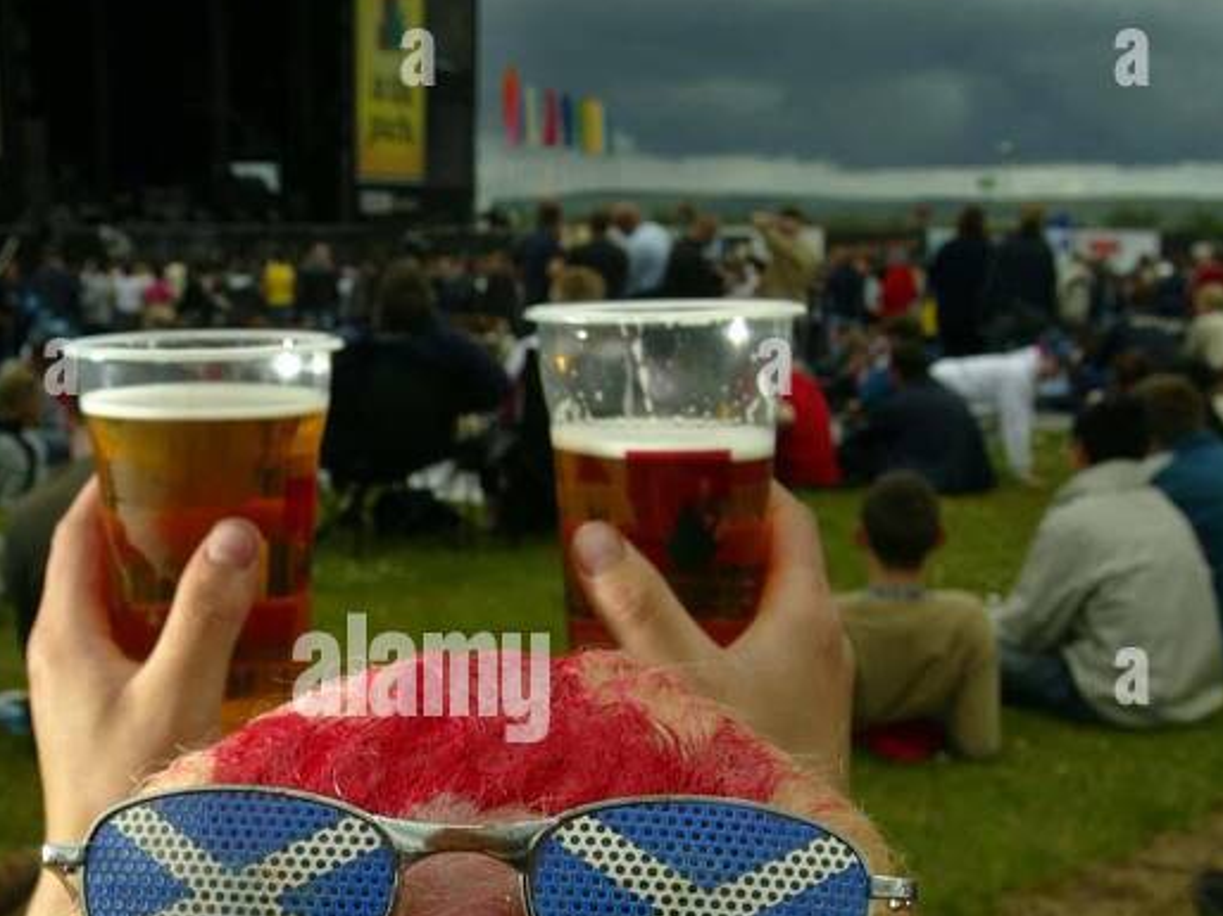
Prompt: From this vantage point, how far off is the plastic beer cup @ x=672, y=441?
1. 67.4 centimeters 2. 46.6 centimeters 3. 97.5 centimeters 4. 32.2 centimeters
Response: 1

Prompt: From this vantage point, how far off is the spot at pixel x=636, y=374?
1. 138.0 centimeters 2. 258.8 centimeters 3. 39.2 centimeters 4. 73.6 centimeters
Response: 4

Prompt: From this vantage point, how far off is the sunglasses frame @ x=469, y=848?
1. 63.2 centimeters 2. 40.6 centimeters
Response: 2

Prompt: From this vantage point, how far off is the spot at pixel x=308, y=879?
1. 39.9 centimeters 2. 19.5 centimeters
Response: 1

